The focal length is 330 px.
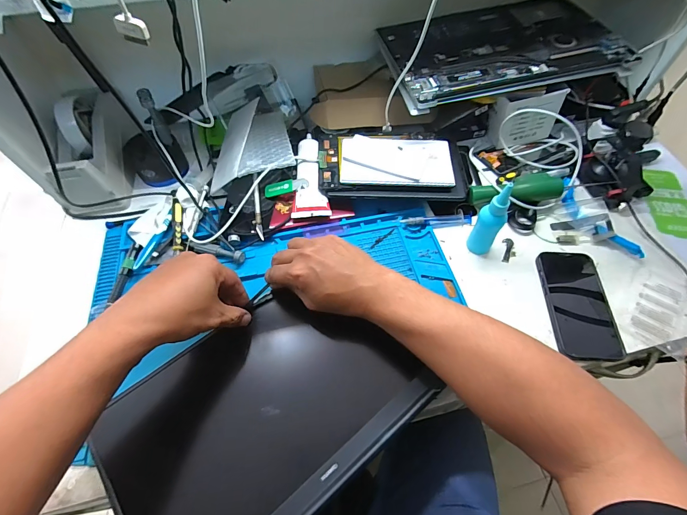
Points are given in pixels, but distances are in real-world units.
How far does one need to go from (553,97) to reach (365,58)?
1.074 ft

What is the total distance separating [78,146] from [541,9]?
0.81m

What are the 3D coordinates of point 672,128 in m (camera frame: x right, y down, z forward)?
(1.179, -0.462, 1.146)

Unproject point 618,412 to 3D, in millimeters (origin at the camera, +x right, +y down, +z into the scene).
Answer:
(219, 122, 256)

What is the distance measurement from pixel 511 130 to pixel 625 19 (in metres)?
0.34

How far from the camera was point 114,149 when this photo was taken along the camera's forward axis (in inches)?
21.02

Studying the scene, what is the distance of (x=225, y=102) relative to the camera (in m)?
0.58

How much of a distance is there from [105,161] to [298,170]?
0.29m

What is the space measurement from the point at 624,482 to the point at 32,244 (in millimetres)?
2025

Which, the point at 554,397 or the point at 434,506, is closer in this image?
the point at 554,397

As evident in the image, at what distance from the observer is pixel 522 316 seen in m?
0.42

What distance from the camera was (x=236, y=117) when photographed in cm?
55.5

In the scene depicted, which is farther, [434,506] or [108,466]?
[434,506]

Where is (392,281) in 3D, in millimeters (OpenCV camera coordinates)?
(53, 25, 351)

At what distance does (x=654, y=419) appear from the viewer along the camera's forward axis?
3.307 feet

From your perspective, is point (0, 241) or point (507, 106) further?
point (0, 241)

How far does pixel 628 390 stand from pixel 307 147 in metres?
1.22

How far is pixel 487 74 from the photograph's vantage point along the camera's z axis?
1.607ft

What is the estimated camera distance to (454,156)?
0.52 metres

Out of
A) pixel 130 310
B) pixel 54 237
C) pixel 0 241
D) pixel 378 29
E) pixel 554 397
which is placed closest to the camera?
pixel 554 397

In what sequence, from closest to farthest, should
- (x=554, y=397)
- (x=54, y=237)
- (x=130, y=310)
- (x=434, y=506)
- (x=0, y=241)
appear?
(x=554, y=397) < (x=130, y=310) < (x=434, y=506) < (x=0, y=241) < (x=54, y=237)

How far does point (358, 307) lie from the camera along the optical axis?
35.4 cm

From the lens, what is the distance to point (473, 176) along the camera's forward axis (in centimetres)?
53.9
